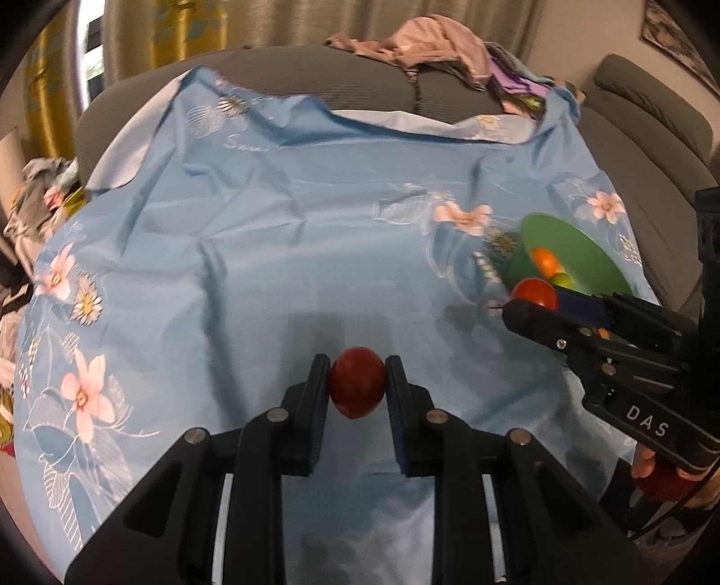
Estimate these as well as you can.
> what's the real distance the green bowl at (581, 252) to the spot at (258, 427)
I need it in cm. No need to be exact. Write numbers in words.
Forty-three centimetres.
> Please tell me the depth of the grey sofa at (360, 86) as seen from the camera. I need it in cm. No need to be exact. Write numbers in words.
Forty-five centimetres.
> What's the distance between the blue flowered cloth at (270, 252) and the dark red fruit at (357, 388)? I need it in cm. No need to be exact. Write numbers in words.
Twenty-one centimetres.
> If I'm looking through this camera, how far away is the dark red fruit at (357, 388)? I need it in cm. No need to be exact. Write numbers in words.
Ten centimetres.
